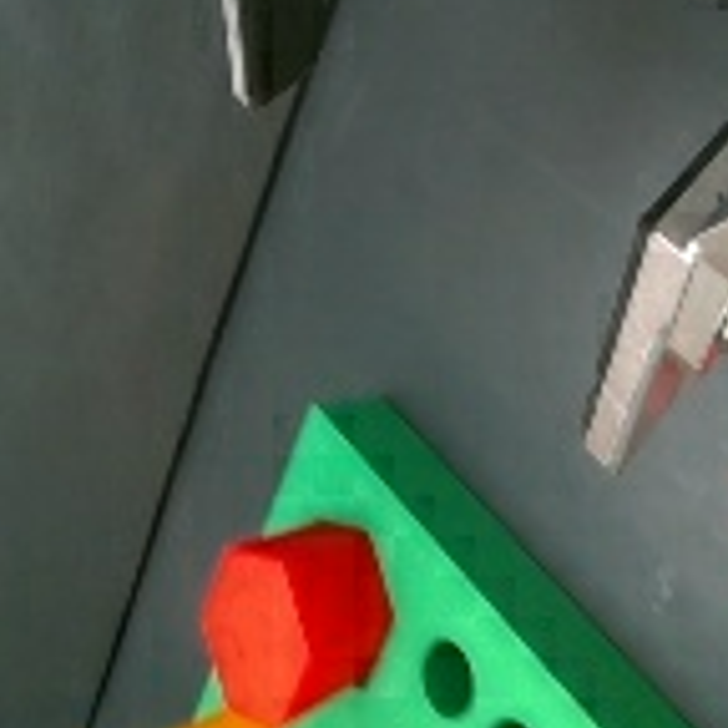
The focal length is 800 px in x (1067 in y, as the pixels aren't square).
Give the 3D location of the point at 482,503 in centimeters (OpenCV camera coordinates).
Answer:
(5.0, 4.4, 33.5)

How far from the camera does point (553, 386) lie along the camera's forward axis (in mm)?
316

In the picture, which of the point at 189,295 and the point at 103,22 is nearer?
the point at 103,22

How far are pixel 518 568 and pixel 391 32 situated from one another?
0.609 ft

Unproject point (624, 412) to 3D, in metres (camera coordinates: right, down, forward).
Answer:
(0.041, 0.006, 0.125)

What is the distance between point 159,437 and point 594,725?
0.865ft

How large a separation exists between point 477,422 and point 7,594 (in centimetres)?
28.9

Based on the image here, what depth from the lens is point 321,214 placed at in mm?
383

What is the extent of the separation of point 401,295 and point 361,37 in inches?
3.65

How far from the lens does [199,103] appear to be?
0.377m

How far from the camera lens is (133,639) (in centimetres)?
47.1

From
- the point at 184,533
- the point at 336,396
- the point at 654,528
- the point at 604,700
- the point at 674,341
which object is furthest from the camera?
the point at 184,533

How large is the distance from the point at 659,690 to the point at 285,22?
9.06 inches

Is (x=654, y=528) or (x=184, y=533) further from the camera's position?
(x=184, y=533)

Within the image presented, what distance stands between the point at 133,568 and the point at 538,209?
28.2cm

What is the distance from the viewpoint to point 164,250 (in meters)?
0.399

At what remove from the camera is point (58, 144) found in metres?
0.374

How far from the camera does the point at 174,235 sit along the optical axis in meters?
0.396

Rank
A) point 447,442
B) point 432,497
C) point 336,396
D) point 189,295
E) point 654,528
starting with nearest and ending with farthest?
point 654,528
point 432,497
point 447,442
point 336,396
point 189,295

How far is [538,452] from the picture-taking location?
32.0 centimetres

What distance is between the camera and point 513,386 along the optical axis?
0.326 meters

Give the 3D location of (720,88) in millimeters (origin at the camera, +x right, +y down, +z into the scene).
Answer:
(126, -73, 278)
